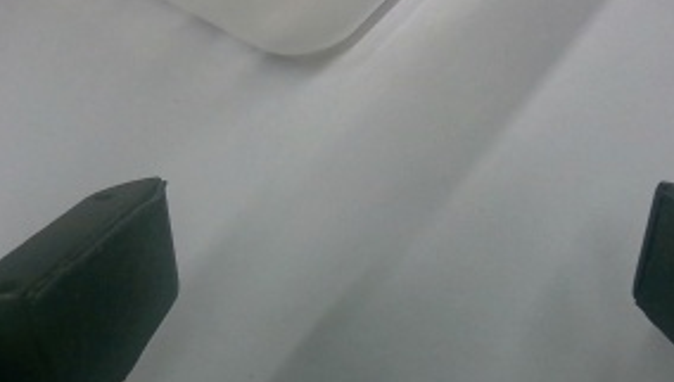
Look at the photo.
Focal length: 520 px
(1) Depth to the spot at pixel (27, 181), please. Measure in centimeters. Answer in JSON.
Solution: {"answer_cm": 16.6}
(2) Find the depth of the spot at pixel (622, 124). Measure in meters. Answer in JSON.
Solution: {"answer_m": 0.129}
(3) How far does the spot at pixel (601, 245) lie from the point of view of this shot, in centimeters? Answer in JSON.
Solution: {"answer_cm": 11.3}
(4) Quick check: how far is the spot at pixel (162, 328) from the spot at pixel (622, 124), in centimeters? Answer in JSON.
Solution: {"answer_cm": 12.7}
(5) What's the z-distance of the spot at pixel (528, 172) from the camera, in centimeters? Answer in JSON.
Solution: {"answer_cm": 12.7}
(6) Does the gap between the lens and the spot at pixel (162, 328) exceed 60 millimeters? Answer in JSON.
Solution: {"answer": true}
